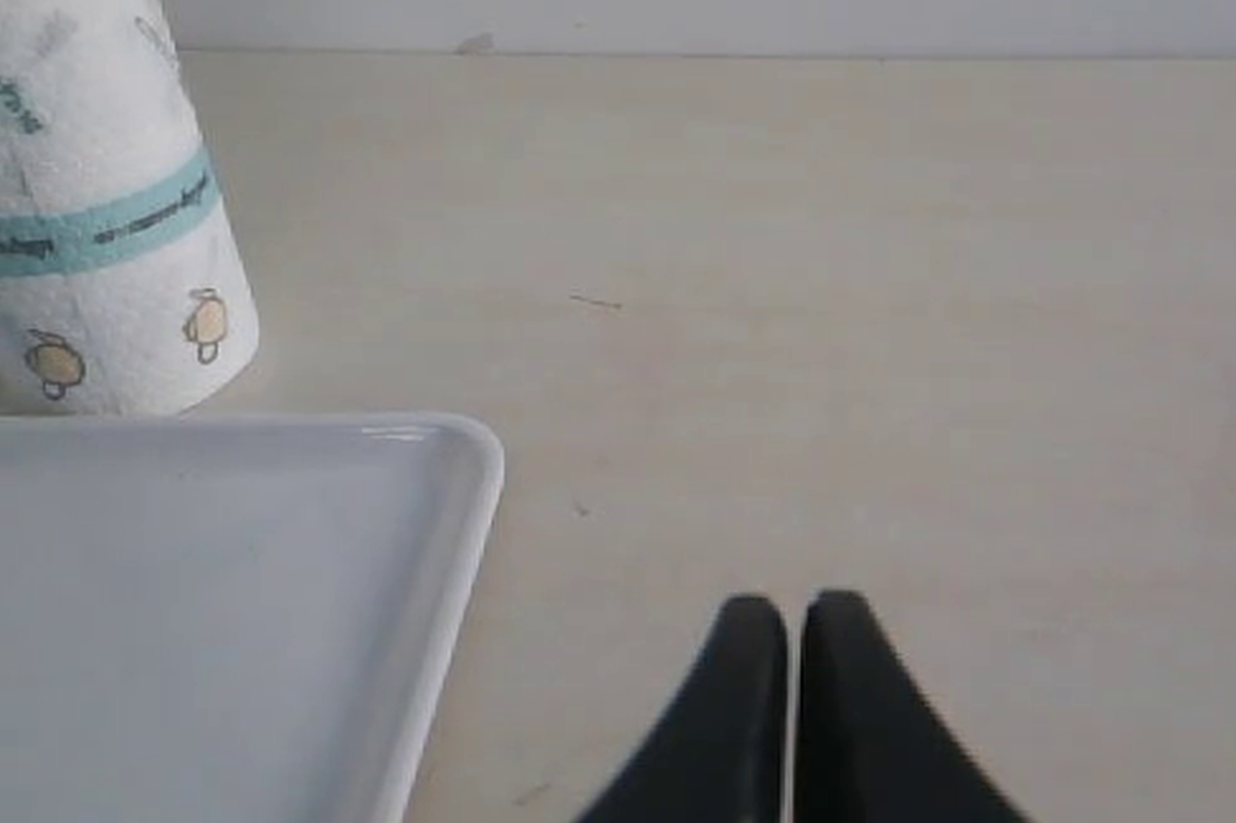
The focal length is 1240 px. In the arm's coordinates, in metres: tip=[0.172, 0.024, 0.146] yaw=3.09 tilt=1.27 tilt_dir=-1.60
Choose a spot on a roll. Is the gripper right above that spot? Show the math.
Roll: at (125, 295)
Where the gripper would land: below the picture
Gap right in the picture: about -0.218 m
Gap up in the picture: about 0.249 m
Picture right, in the arm's axes = (cos(yaw), sin(yaw)) = (cos(3.09), sin(3.09)) = (-0.999, 0.052)
Picture up, in the arm's axes = (-sin(yaw), cos(yaw)) = (-0.052, -0.999)
Move = gap right * picture right + gap up * picture up = -0.218 * (-0.999, 0.052) + 0.249 * (-0.052, -0.999) = (0.205, -0.260) m
Target = tip + move = (0.172, 0.024) + (0.205, -0.260) = (0.377, -0.236) m
Length of the move = sqrt(0.205^2 + (-0.260)^2) = 0.331 m
Lined up (within 0.02 m)? 0.331 >= 0.02, so no
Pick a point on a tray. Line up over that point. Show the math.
Tray: at (231, 593)
Where the gripper would land: below the picture
Gap right in the picture: about -0.169 m
Gap up in the picture: about 0.165 m
Picture right, in the arm's axes = (cos(yaw), sin(yaw)) = (cos(3.09), sin(3.09)) = (-0.999, 0.052)
Picture up, in the arm's axes = (-sin(yaw), cos(yaw)) = (-0.052, -0.999)
Move = gap right * picture right + gap up * picture up = -0.169 * (-0.999, 0.052) + 0.165 * (-0.052, -0.999) = (0.160, -0.174) m
Target = tip + move = (0.172, 0.024) + (0.160, -0.174) = (0.332, -0.150) m
Length of the move = sqrt(0.160^2 + (-0.174)^2) = 0.236 m
Lined up to begin with (within 0.02 m)? 0.236 >= 0.02, so no
